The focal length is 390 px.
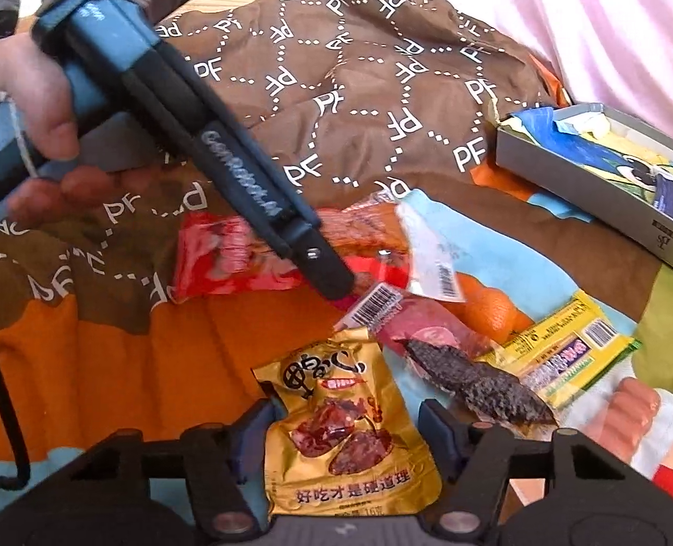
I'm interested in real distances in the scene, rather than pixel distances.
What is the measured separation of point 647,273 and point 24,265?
1.211 ft

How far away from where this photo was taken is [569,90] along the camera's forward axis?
0.407 meters

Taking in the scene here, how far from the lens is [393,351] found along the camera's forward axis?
0.633ft

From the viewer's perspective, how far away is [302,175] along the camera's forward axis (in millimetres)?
292

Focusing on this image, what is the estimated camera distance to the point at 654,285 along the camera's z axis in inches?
7.83

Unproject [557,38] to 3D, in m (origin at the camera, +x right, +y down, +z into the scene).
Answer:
(0.288, -0.327, 0.387)

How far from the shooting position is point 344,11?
0.381 metres

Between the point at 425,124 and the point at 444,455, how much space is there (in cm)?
28.7

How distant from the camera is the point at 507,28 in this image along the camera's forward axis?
450 millimetres

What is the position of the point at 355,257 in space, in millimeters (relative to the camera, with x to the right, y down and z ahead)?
(10, -8, 205)

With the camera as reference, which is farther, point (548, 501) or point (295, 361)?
point (295, 361)

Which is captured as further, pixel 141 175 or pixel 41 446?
pixel 141 175

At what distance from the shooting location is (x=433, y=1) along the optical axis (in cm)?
38.8

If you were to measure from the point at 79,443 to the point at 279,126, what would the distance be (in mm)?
263

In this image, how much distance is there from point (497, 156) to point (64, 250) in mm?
333

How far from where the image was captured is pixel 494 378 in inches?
6.56

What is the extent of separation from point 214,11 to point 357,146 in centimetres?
38.3

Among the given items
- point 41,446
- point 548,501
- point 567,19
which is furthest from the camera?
point 567,19

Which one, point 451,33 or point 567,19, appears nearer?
point 451,33

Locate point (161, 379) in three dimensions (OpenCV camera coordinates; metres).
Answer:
(-0.077, 0.045, 0.152)

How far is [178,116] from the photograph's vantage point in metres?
0.098

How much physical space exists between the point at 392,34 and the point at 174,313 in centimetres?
37.1

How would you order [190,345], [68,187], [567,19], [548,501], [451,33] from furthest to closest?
[567,19]
[451,33]
[190,345]
[68,187]
[548,501]
